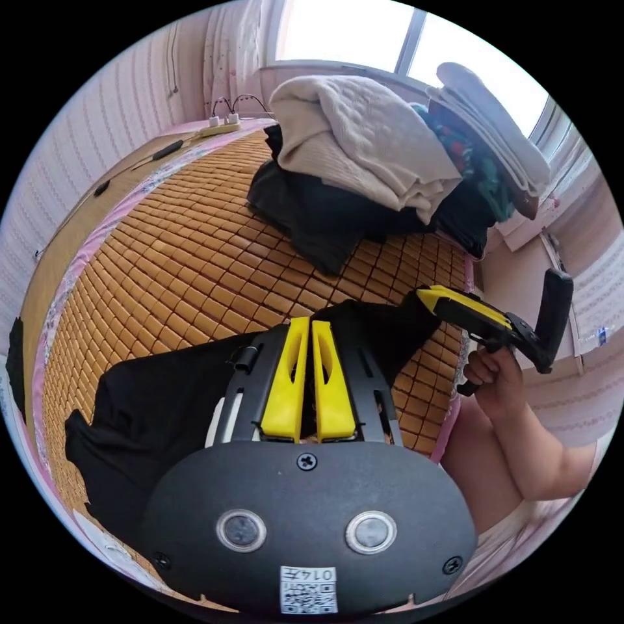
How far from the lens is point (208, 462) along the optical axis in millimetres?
43

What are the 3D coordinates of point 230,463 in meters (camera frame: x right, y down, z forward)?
(-0.027, 0.046, 0.044)

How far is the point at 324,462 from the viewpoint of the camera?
0.153ft

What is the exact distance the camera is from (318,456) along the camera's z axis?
48mm

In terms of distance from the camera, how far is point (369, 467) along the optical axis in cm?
4.5

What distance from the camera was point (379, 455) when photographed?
48mm

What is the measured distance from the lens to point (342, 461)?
0.153 feet

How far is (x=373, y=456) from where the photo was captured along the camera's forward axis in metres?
0.048

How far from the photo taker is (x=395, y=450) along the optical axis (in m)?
0.049

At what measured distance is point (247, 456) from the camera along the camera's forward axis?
0.153 ft
